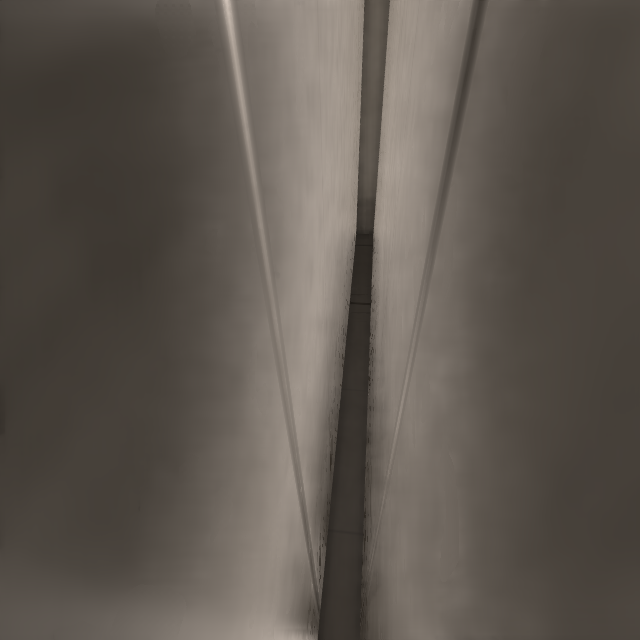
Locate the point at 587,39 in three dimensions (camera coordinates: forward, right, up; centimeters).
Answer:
(7.1, 4.9, 5.1)

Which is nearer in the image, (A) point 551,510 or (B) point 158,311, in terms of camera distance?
(A) point 551,510

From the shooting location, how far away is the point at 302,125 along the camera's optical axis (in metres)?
0.345

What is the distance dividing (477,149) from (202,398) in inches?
5.55

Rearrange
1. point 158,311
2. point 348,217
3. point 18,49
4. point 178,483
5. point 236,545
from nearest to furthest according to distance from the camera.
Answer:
point 18,49 → point 158,311 → point 178,483 → point 236,545 → point 348,217

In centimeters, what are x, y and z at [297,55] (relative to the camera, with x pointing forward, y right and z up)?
(30.6, -1.8, 20.8)

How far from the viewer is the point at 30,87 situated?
71 mm

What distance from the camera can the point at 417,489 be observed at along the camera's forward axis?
22.8 centimetres

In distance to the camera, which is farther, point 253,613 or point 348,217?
point 348,217

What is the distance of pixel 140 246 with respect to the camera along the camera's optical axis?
10.8 centimetres

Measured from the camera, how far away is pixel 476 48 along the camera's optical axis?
150mm

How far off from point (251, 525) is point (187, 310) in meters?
0.172

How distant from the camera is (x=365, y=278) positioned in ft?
6.453

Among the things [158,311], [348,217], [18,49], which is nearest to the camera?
[18,49]

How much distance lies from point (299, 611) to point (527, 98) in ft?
2.079

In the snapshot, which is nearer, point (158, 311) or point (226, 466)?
point (158, 311)

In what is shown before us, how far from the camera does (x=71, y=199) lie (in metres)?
0.082

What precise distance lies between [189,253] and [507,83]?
0.113 metres

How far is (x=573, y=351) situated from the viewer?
7.0cm

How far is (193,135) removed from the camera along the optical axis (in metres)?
0.136

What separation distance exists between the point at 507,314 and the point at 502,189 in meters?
0.037

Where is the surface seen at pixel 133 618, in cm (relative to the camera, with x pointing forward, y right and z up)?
(11.5, -5.5, -8.8)

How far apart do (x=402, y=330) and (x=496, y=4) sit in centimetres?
26.0
